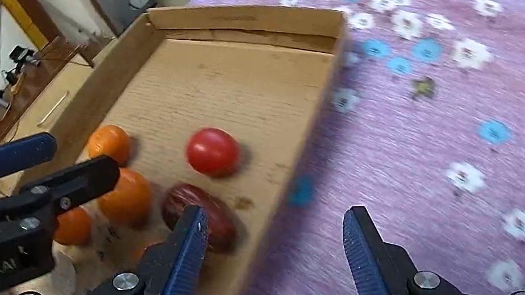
will need to grip the red tomato at pixel (211,152), how wide is it
Approximately 3.3 centimetres.
Calculate the distance from the red tomato at pixel (211,152) to the shallow cardboard tray at pixel (252,72).
roughly 9.2 centimetres
